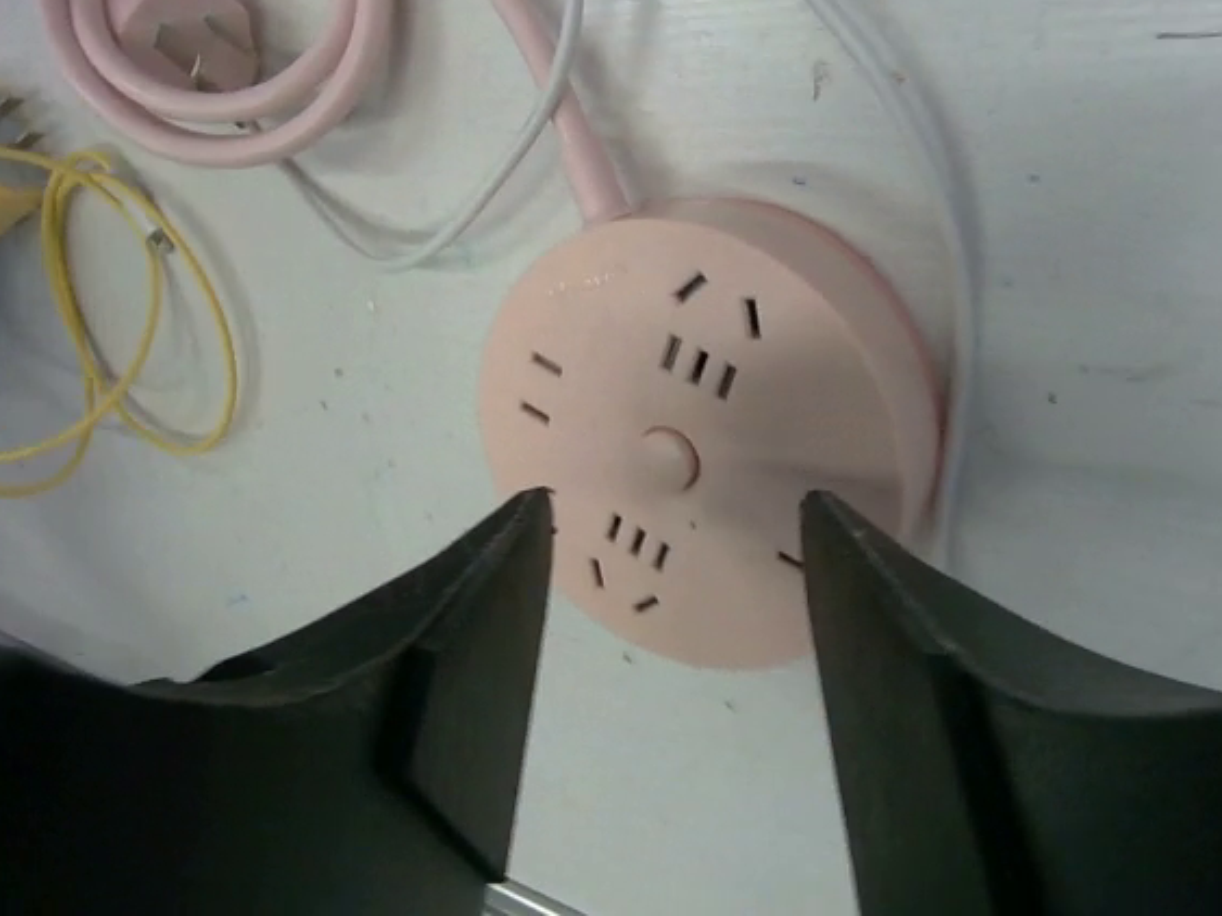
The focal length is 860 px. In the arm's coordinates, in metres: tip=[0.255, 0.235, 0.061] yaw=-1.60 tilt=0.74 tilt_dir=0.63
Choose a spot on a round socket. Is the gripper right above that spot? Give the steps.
Round socket: pixel (699, 428)
Going straight down, the gripper lands at: (739, 464)
Gap right in the image ~ -0.008 m
Gap up in the image ~ 0.006 m
Image right, in the arm's axes = (cos(yaw), sin(yaw)) = (cos(-1.60), sin(-1.60)) = (-0.029, -1.000)
Image up, in the arm's axes = (-sin(yaw), cos(yaw)) = (1.000, -0.029)
Move = gap right * image right + gap up * image up = -0.008 * (-0.029, -1.000) + 0.006 * (1.000, -0.029) = (0.006, 0.008) m
New position = tip + move = (0.255, 0.235) + (0.006, 0.008) = (0.261, 0.243) m
Length of the move = sqrt(0.006**2 + 0.008**2) = 0.010 m
Lined up (within 0.02 m)? 0.010 < 0.02, so yes
